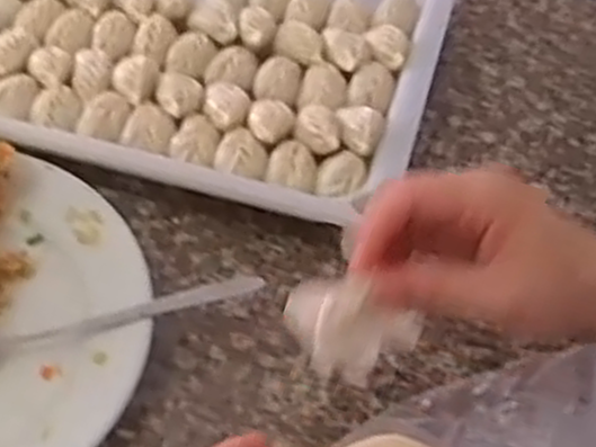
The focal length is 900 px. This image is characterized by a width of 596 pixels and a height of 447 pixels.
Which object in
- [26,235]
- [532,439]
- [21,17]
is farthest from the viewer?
[21,17]

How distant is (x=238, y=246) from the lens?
20.98 inches

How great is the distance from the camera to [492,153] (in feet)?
1.964

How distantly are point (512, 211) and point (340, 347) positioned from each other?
0.091 metres

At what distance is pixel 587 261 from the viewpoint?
0.385 m

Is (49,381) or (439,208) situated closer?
(439,208)

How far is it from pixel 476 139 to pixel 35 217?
0.285m

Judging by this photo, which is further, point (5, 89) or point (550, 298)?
point (5, 89)

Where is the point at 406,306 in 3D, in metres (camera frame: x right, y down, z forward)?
(0.046, 0.036, 0.388)

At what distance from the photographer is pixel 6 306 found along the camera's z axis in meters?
0.484

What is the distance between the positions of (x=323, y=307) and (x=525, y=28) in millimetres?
376

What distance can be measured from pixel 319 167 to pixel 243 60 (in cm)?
9.6

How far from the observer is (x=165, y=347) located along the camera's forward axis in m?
0.481

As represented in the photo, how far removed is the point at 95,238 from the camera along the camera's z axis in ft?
1.643

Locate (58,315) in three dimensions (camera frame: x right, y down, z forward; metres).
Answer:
(-0.128, 0.049, 0.469)

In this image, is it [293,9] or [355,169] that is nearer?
[355,169]

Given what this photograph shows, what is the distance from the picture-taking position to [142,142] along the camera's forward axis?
1.725 ft

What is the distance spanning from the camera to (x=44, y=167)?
1.737 ft

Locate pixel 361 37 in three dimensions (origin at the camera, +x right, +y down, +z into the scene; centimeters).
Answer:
(4.0, -12.0, 59.8)

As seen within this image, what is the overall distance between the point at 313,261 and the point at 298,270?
0.46 inches

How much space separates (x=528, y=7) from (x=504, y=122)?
12.4cm

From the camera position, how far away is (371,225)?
382mm

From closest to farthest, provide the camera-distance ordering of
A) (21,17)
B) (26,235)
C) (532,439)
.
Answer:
(532,439)
(26,235)
(21,17)
